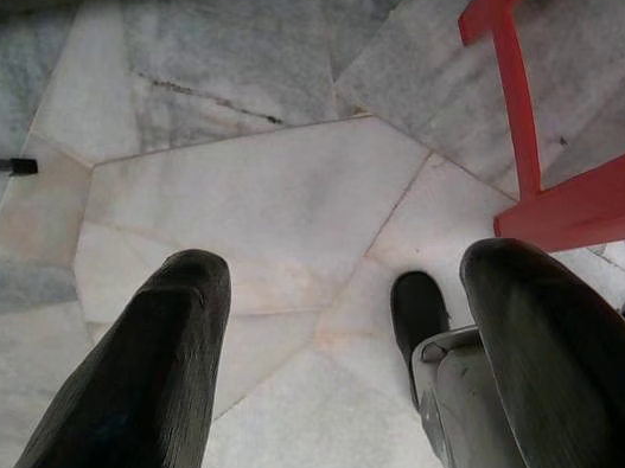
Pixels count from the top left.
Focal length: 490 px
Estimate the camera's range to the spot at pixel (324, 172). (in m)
About 0.671 meters from the camera.

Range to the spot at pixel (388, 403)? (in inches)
About 26.0 inches.

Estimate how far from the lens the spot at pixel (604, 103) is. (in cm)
Its depth is about 62.4 centimeters.

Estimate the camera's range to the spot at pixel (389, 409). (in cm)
Close to 65.9 centimeters.

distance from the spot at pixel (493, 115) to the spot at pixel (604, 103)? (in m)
That's roughly 0.140 meters.

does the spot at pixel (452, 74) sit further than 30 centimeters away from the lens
Yes

